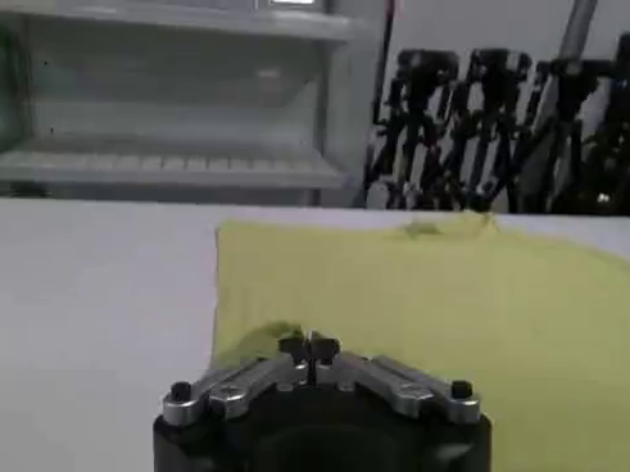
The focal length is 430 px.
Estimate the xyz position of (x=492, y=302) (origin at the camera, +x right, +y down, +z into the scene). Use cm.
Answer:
(17.6, 6.6, 43.5)

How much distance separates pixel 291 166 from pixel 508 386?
0.938 m

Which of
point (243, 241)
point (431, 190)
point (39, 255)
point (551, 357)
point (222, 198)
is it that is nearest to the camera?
point (551, 357)

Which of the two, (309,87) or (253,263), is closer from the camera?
(253,263)

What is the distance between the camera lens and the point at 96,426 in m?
0.239

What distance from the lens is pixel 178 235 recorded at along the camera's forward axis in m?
0.511

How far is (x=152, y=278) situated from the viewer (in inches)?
15.97

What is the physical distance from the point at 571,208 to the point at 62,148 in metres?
1.556

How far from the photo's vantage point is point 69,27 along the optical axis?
1.159 m

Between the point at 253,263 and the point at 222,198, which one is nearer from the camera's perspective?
the point at 253,263

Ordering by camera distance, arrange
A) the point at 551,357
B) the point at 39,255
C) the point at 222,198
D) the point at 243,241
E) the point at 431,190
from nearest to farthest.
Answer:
1. the point at 551,357
2. the point at 39,255
3. the point at 243,241
4. the point at 431,190
5. the point at 222,198

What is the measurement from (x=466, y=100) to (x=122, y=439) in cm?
128.7

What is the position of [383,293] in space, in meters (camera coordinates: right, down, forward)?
(0.067, 0.057, 0.430)

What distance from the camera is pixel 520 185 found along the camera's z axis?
1.606 metres

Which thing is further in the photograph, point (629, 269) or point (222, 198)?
point (222, 198)

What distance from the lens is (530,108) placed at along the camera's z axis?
1571mm

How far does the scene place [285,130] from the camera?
142.1 centimetres

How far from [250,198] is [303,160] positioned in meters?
0.279

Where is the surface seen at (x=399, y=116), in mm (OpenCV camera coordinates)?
(256, -367, 1322)

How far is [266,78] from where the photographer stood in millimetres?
1346

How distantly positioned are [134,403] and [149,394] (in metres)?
0.011

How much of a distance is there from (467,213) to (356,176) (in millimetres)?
423

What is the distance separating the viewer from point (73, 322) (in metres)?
0.327
